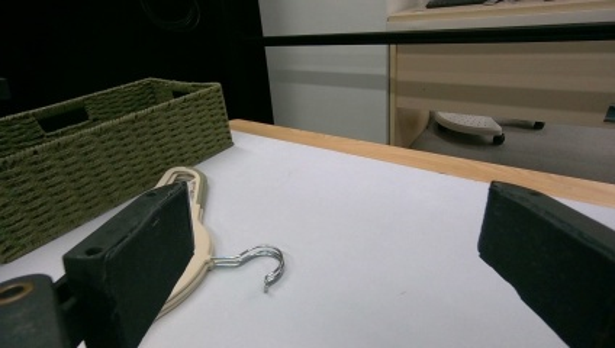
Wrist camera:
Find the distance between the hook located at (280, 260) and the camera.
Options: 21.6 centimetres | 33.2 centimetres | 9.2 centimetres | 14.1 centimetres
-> 33.2 centimetres
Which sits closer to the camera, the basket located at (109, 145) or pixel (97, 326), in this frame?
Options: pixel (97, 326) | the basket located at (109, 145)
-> pixel (97, 326)
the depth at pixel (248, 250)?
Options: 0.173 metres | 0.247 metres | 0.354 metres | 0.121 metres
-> 0.354 metres
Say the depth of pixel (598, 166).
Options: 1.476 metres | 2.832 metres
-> 1.476 metres
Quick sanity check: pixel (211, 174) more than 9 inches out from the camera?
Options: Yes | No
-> Yes
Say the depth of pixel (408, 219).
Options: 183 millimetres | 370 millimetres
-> 370 millimetres
